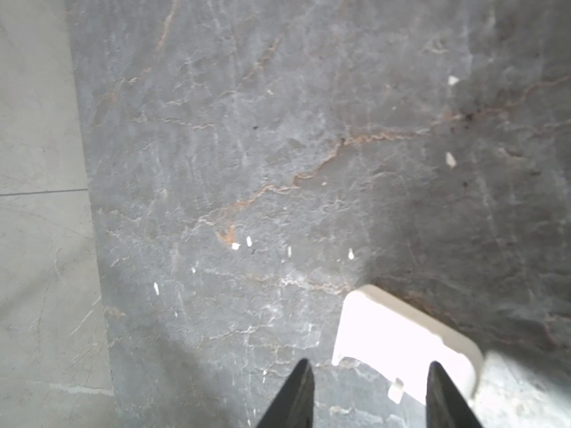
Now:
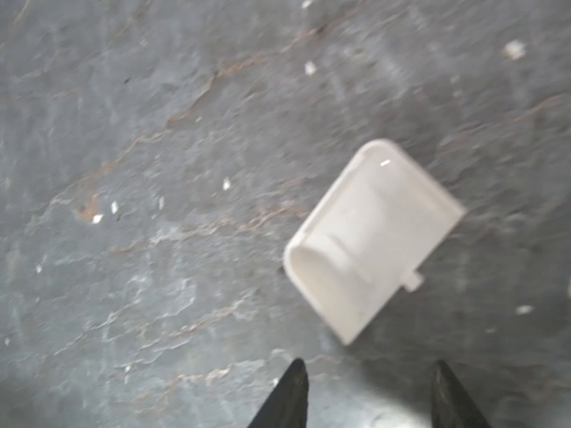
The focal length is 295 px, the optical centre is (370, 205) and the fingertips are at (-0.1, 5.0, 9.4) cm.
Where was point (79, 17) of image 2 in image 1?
[210, 54]
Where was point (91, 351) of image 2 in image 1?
[236, 348]
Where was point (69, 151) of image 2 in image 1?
[210, 181]
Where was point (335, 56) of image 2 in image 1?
[484, 153]
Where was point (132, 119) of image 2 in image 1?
[261, 166]
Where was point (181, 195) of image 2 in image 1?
[308, 250]
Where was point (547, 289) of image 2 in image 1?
out of view
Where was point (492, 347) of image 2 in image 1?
out of view
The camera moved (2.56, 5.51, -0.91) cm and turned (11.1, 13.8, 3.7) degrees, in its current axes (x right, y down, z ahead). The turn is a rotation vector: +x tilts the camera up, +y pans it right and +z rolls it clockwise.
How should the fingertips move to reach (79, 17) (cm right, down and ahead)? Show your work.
Match in image 1: (210, 54)
Lens distortion: small
Corrected for the turn = (210, 54) rotated by (-11.1, -13.8, -3.7) degrees = (112, 114)
Shift in y = 114 - 17 = 97 px
Pixels from centre = 114 - 205 = -91 px
Depth = (focal length * move down - pixels from centre * move ahead) / shift = (295 * 5.51 - (-91) * (-0.91)) / 97 = (1625.45 - 82.81) / 97 = 1542.64 / 97 = 15.9 cm
Right of the camera ≈ -15.7 cm
Down from the camera ≈ -9.5 cm
Offset = (right, down, depth) - fingertips = (-15.7, -9.5, 15.9) - (-0.1, 5.0, 9.4) = (-15.6, -14.5, 6.5) cm
Between the fingers? no
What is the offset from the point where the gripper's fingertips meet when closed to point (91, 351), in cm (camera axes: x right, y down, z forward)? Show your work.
Match in image 1: (236, 348)
Lens distortion: small
Corrected for the turn = (236, 348) rotated by (-11.1, -13.8, -3.7) degrees = (124, 476)
Shift in y = 476 - 351 = 125 px
Pixels from centre = 476 - 205 = 271 px
Depth = (focal length * move down - pixels from centre * move ahead) / shift = (295 * 5.51 - 271 * (-0.91)) / 125 = (1625.45 - (-246.61)) / 125 = 1872.06 / 125 = 15.0 cm
Right of the camera ≈ -14.2 cm
Down from the camera ≈ 7.0 cm
Offset = (right, down, depth) - fingertips = (-14.2, 7.0, 15.0) - (-0.1, 5.0, 9.4) = (-14.1, 2.0, 5.6) cm
Between the fingers? no
